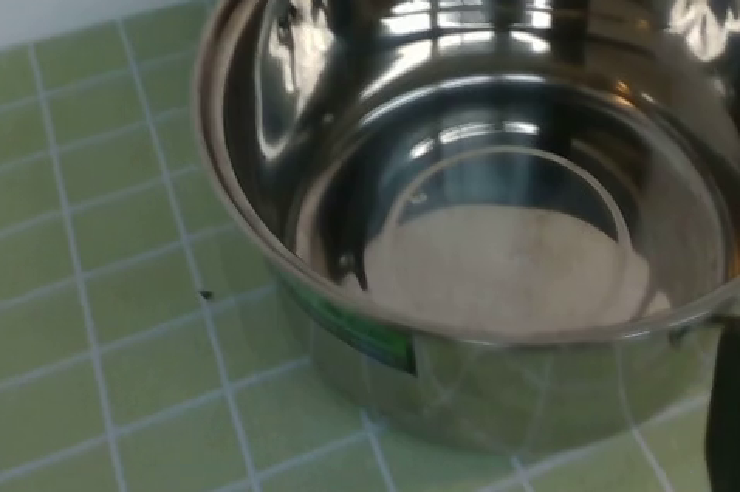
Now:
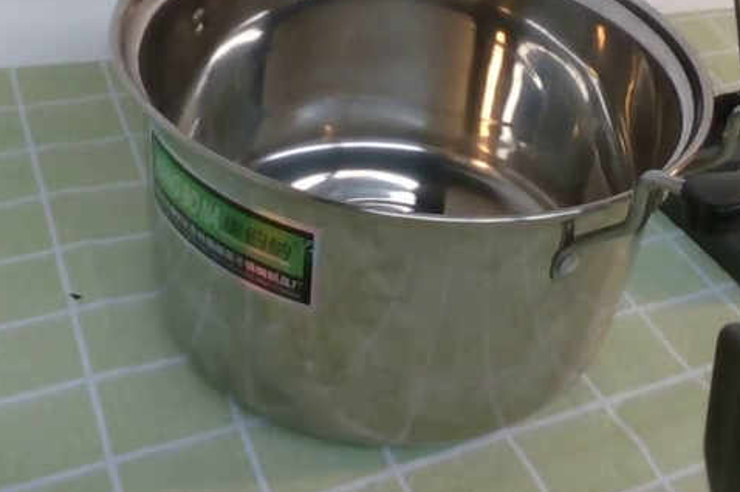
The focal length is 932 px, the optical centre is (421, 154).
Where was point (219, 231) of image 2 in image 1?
[320, 309]
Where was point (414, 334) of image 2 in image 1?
[525, 397]
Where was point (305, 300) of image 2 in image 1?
[412, 372]
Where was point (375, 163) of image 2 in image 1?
[486, 100]
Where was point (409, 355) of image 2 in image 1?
[523, 407]
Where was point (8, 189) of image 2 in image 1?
[132, 169]
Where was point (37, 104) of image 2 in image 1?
[148, 58]
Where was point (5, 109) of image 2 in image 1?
[118, 68]
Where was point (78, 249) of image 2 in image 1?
[204, 239]
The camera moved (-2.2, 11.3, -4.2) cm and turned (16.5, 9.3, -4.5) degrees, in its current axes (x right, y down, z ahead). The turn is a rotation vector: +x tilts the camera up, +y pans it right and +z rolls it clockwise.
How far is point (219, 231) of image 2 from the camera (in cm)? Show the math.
In image 1: (320, 309)
Lens distortion: small
With the camera's turn undone = (320, 309) rotated by (-16.5, -9.3, 4.5) degrees = (119, 602)
Disparity in y = 602 - 231 = 371 px
Pixels from centre = 602 - 154 = 448 px
Depth = (focal length * move down - pixels from centre * move ahead) / disparity = (932 * 11.3 - 448 * (-4.2)) / 371 = (10531.6 - (-1881.6)) / 371 = 12413.2 / 371 = 33.5 cm
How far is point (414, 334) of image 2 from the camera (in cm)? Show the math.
In image 1: (525, 397)
Lens distortion: small
With the camera's turn undone = (525, 397) rotated by (-16.5, -9.3, 4.5) degrees = (343, 718)
Disparity in y = 718 - 334 = 384 px
Pixels from centre = 718 - 154 = 564 px
Depth = (focal length * move down - pixels from centre * move ahead) / disparity = (932 * 11.3 - 564 * (-4.2)) / 384 = (10531.6 - (-2368.8)) / 384 = 12900.4 / 384 = 33.6 cm
